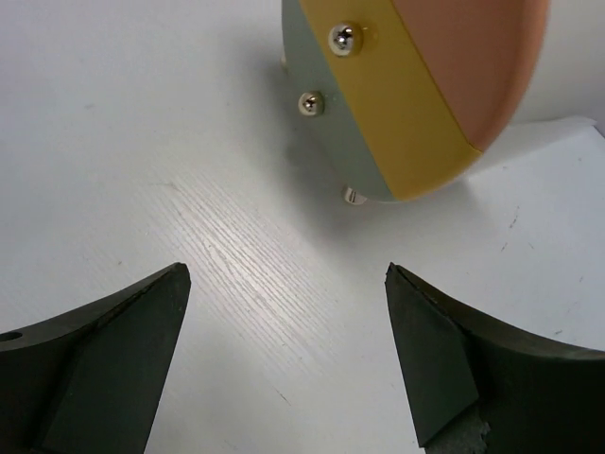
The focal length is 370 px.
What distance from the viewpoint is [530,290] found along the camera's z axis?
1.319ft

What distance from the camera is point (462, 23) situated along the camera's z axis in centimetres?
16.2

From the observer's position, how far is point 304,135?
1.225ft

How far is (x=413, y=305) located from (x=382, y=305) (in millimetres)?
239

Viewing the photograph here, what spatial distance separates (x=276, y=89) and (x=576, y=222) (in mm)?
394

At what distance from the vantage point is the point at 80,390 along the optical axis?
7.7cm

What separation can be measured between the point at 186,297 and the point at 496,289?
1.142ft

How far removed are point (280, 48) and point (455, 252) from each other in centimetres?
28.5

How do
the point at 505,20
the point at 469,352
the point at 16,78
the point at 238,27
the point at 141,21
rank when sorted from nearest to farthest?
the point at 469,352
the point at 505,20
the point at 16,78
the point at 141,21
the point at 238,27

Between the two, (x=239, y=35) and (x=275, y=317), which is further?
(x=239, y=35)

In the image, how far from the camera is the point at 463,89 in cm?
17.2

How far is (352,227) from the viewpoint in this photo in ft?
1.185

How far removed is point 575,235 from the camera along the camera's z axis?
0.443 meters

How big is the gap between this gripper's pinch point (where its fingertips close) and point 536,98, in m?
0.152

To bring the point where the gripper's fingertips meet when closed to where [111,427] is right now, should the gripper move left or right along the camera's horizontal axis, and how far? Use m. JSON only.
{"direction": "left", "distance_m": 0.041}

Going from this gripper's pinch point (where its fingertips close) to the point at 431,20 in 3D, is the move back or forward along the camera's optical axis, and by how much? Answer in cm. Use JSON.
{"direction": "forward", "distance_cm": 2.7}

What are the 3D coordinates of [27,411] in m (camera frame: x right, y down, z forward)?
(-0.047, 0.031, 0.063)

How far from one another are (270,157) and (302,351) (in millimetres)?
181

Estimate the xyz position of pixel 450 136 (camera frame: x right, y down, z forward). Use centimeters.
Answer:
(7.7, -5.0, 19.2)

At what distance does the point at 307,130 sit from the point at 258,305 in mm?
181

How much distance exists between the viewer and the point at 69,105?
1.038 ft

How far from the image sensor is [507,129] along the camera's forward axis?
0.191 metres

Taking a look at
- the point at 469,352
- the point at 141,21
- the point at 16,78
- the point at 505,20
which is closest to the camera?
the point at 469,352

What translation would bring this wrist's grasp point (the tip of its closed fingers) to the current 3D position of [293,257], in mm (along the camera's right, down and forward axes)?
(-2, 6, 187)

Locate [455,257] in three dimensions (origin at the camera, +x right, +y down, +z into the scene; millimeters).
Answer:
(159, 26, 385)

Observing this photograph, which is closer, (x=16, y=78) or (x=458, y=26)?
(x=458, y=26)

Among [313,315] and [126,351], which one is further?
[313,315]
